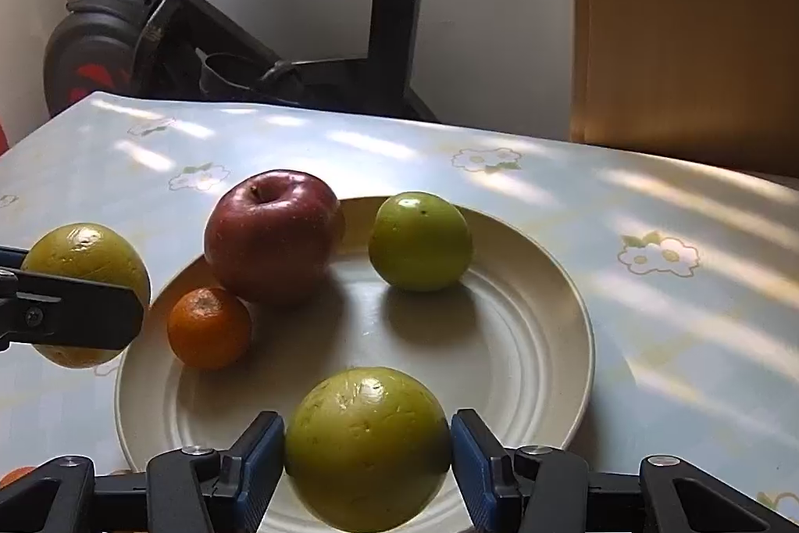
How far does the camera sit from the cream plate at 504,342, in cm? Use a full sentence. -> The cream plate at 504,342 has a depth from the camera of 25 centimetres.
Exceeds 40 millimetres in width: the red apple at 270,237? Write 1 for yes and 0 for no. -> 1
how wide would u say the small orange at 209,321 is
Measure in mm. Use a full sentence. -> The span of the small orange at 209,321 from edge to edge is 37 millimetres.
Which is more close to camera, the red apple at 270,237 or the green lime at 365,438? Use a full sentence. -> Checking the red apple at 270,237 against the green lime at 365,438, the one with less depth is the green lime.
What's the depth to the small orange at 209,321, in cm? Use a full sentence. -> Relative to the camera, the small orange at 209,321 sits at a depth of 24 centimetres.
